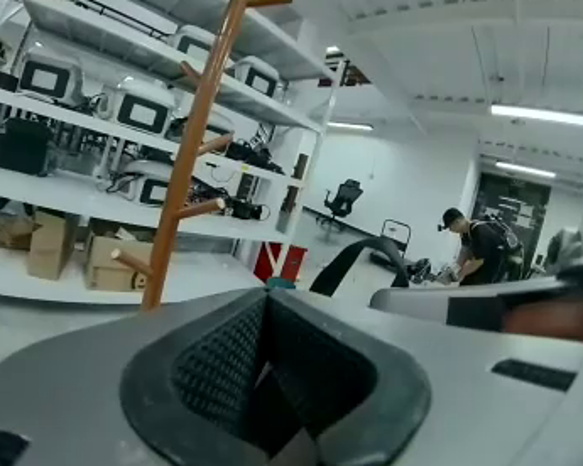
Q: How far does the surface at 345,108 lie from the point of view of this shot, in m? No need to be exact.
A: 5.2
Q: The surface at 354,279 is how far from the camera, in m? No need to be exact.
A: 3.3
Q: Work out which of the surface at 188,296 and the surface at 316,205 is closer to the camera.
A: surface at 188,296
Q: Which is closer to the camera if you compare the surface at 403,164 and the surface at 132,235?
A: surface at 132,235
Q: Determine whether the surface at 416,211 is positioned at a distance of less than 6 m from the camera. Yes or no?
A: yes
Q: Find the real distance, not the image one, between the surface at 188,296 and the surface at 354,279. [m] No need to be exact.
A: 2.3
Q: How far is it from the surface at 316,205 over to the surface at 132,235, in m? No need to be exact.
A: 5.1
